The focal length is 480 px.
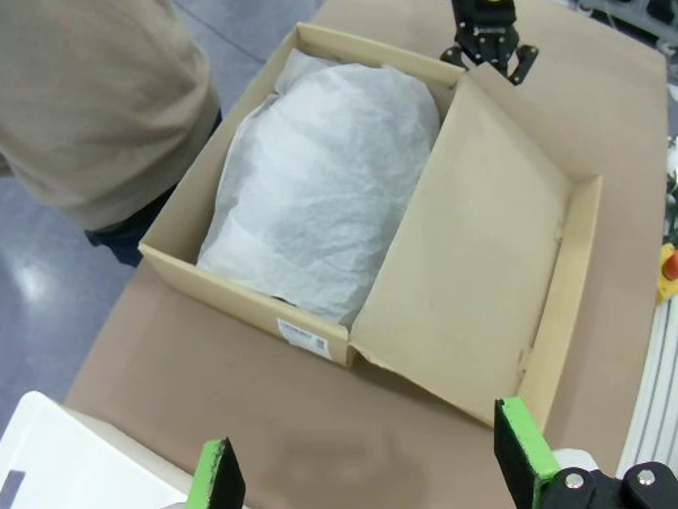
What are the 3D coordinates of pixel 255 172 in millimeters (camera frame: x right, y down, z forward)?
(-82, -81, 463)

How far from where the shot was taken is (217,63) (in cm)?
186.2

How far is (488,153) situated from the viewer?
48.6 cm

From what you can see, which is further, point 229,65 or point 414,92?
point 229,65

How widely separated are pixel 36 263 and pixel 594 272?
1786mm

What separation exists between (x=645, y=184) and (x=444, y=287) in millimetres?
393

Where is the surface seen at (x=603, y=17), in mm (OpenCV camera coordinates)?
(1361, -1227, 1982)

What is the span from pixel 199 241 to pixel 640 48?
2.706 ft

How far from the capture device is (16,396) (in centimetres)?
137.9

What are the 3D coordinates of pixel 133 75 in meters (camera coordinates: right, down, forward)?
(-0.261, -0.232, 0.545)

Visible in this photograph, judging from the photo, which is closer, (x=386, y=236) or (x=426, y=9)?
(x=386, y=236)

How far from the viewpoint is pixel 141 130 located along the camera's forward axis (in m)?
0.600

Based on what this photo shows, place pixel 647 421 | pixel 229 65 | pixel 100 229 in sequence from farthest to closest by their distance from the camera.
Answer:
pixel 229 65
pixel 100 229
pixel 647 421

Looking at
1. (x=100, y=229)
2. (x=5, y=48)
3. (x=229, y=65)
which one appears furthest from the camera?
(x=229, y=65)

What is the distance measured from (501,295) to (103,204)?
55.8 cm

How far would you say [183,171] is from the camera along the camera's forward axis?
72.5cm

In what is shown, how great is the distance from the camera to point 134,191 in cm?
66.6

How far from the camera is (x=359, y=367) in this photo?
48.5 centimetres

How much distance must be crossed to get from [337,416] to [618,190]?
0.474 metres

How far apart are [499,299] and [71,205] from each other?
0.584 metres

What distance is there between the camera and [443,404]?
46.9 cm

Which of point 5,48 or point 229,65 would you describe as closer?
point 5,48

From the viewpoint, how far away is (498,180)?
0.489m
